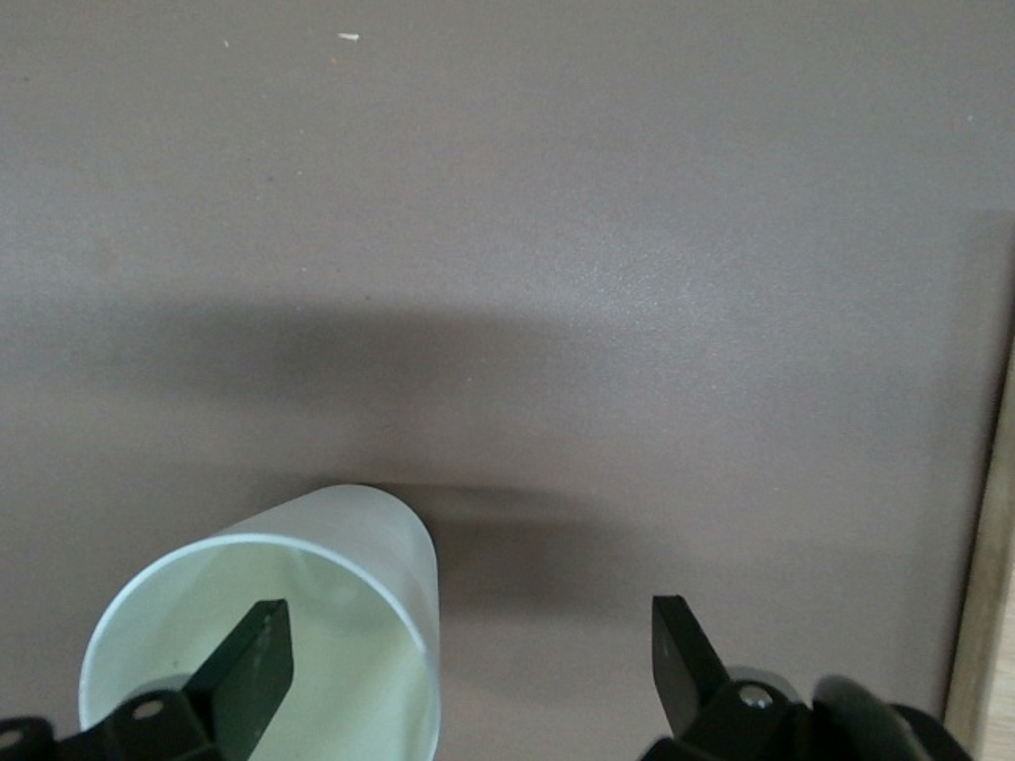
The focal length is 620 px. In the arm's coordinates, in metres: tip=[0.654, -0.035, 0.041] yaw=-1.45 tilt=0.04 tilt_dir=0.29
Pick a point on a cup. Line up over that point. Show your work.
Cup: at (343, 550)
Spot straight below the gripper: (478, 551)
Error right in the picture ~ -0.025 m
Error up in the picture ~ 0.028 m
Picture right, in the arm's axes = (cos(yaw), sin(yaw)) = (cos(-1.45), sin(-1.45)) = (0.121, -0.993)
Picture up, in the arm's axes = (-sin(yaw), cos(yaw)) = (0.993, 0.121)
Move = error right * picture right + error up * picture up = -0.025 * (0.121, -0.993) + 0.028 * (0.993, 0.121) = (0.025, 0.028) m
New position = tip + move = (0.654, -0.035) + (0.025, 0.028) = (0.679, -0.007) m
Length of the move = sqrt(0.025**2 + 0.028**2) = 0.038 m
Already lined up (within 0.02 m)? 0.038 >= 0.02, so no
